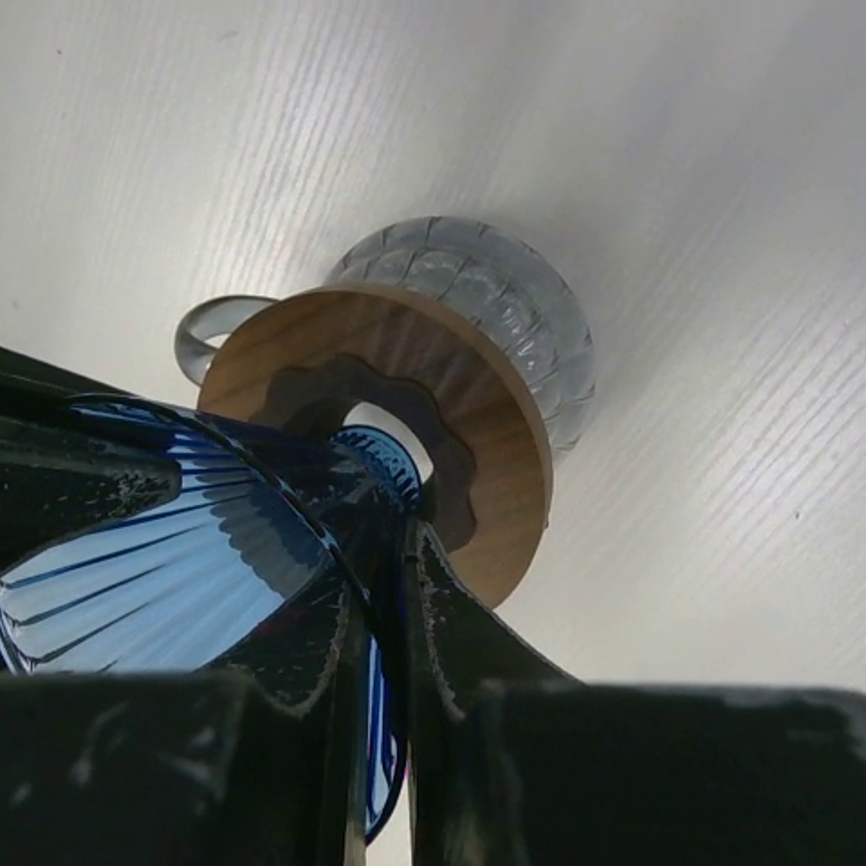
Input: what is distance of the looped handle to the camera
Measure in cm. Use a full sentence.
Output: Looking through the camera, the looped handle is about 23.9 cm away.
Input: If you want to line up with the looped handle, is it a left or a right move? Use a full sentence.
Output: The side of the gripper that the looped handle is on is the left.
